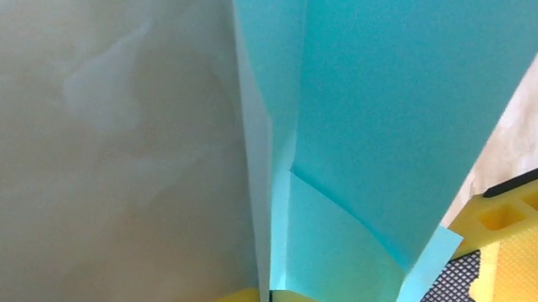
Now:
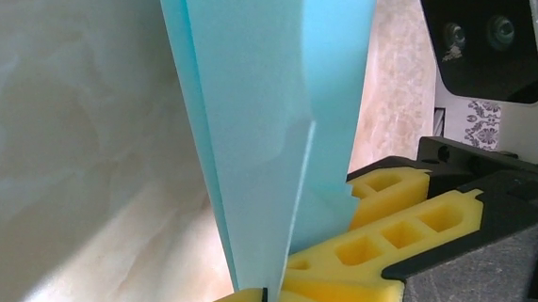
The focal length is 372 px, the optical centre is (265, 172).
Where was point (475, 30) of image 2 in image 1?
out of view
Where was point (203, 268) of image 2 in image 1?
hidden
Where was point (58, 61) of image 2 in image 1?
[191, 22]
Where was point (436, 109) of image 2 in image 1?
out of view
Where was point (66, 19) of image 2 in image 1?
out of view
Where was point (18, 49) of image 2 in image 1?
[150, 10]
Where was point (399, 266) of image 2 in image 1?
moved
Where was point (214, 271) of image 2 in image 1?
hidden
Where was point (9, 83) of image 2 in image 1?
[142, 50]
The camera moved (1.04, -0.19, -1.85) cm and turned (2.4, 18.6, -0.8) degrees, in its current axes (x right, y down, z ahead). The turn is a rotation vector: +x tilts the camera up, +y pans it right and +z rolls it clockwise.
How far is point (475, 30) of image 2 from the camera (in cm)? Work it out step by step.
Same point in image 1: out of view, so can't triangulate
Estimated depth: about 10.9 cm
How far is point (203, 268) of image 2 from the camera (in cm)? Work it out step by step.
Same point in image 1: hidden, so can't triangulate
Estimated depth: about 14.5 cm
